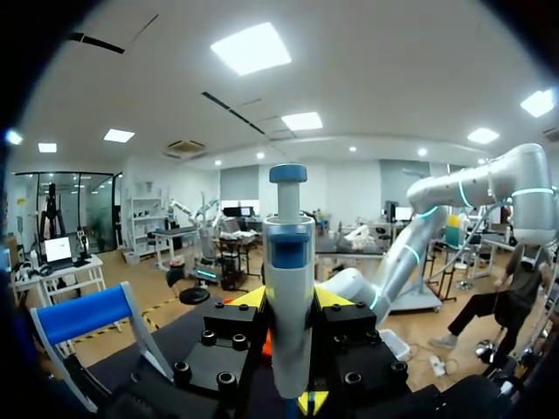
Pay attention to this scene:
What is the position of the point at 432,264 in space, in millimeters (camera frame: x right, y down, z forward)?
(2202, 710, 2141)

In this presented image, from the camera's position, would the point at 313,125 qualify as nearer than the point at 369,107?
No

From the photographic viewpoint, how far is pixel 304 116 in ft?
8.66

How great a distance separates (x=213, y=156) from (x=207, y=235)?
8.139ft

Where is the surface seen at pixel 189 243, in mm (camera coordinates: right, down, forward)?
(-2951, 739, 4982)

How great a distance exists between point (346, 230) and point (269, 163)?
3.34 m

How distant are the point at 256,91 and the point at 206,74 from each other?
2.322 ft

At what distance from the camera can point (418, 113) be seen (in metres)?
2.04

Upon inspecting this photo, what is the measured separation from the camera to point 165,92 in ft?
5.05

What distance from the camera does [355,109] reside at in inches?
92.75

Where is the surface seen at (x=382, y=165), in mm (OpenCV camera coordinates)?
(2688, -1526, 4705)

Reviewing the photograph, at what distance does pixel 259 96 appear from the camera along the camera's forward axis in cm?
206.3

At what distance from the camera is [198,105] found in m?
2.05

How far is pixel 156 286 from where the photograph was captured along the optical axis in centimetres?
218.3

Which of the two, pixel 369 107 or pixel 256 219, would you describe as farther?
pixel 256 219

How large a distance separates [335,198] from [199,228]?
12.074 feet

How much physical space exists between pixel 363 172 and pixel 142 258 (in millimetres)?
6198

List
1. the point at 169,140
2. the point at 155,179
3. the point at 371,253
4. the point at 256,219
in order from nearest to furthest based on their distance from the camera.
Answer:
1. the point at 371,253
2. the point at 169,140
3. the point at 155,179
4. the point at 256,219

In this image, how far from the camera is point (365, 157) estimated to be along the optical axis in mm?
4696

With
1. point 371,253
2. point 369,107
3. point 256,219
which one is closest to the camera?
point 371,253

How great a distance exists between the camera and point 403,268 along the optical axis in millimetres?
409

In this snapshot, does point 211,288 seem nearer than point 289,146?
Yes

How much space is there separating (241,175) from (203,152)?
1809 millimetres
